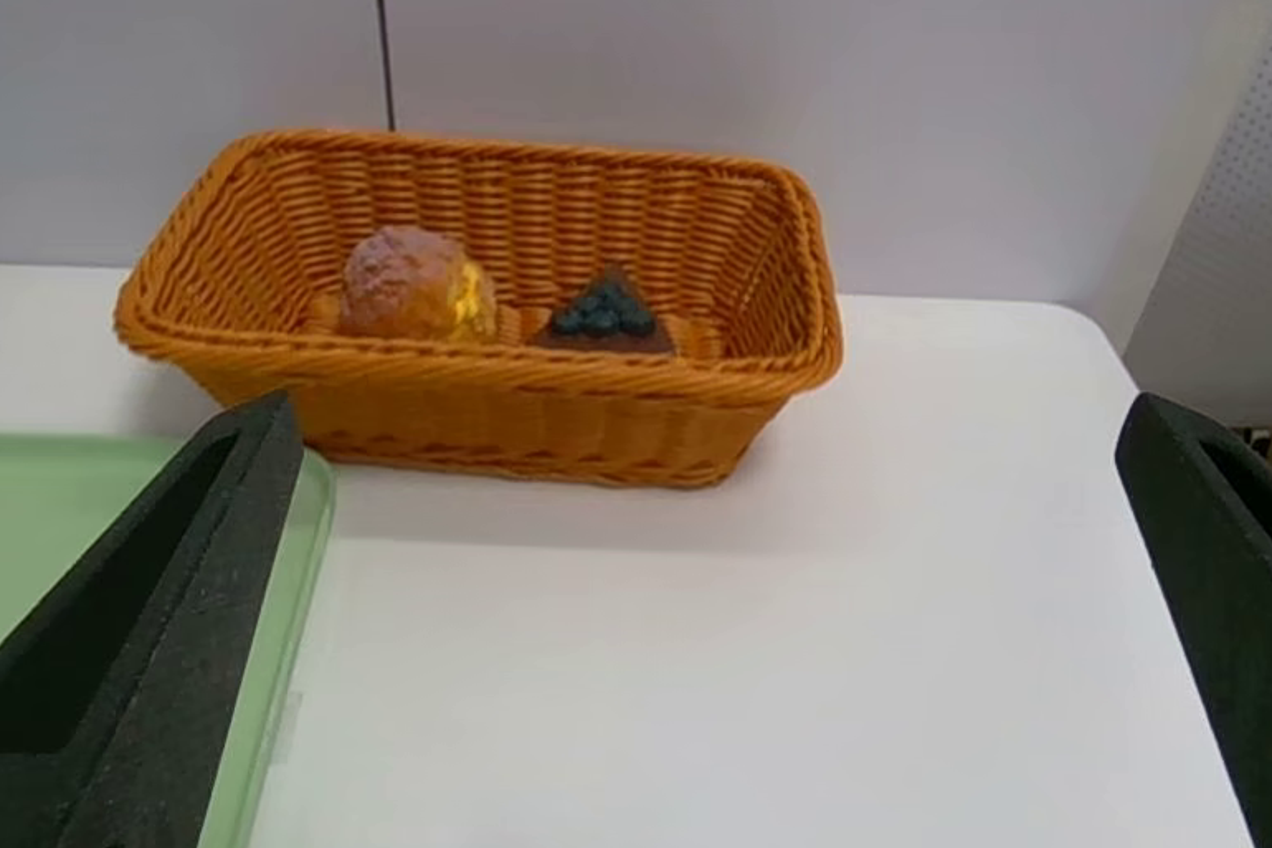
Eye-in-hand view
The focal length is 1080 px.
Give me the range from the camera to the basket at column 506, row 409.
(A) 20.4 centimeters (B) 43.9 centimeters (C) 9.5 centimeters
(B) 43.9 centimeters
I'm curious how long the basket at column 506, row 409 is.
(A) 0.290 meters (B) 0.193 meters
(A) 0.290 meters
